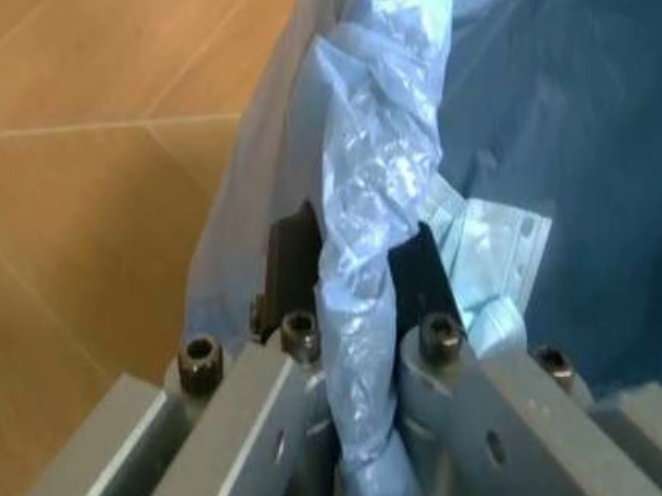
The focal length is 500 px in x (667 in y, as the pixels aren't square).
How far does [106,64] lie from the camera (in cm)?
43.9

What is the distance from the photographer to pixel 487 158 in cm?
24.4

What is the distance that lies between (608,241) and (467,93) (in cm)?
8.8

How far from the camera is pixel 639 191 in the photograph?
22.9 centimetres

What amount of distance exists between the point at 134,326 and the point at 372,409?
332mm

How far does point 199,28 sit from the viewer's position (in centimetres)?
46.9

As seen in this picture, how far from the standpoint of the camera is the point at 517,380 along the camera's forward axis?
77 mm

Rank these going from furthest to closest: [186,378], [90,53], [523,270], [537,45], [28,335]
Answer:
[90,53] → [28,335] → [523,270] → [537,45] → [186,378]

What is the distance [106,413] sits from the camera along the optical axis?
7.8 cm

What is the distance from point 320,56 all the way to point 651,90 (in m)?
0.171

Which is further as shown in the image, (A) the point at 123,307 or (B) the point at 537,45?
(A) the point at 123,307

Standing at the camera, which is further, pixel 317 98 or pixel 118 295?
pixel 118 295

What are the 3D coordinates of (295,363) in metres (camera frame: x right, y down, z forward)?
(-0.006, 0.015, 0.085)

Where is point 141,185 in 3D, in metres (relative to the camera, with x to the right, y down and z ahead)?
(-0.163, -0.041, 0.415)

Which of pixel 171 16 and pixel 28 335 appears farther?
pixel 171 16

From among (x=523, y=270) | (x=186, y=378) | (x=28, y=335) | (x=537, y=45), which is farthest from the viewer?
(x=28, y=335)

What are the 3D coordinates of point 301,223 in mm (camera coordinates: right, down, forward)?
(-7, -4, 113)

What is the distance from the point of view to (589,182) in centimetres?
23.7

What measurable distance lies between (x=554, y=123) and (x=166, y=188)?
0.308 m

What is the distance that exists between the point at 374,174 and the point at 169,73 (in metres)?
0.402

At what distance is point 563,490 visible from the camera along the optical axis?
66 mm

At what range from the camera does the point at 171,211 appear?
0.413m
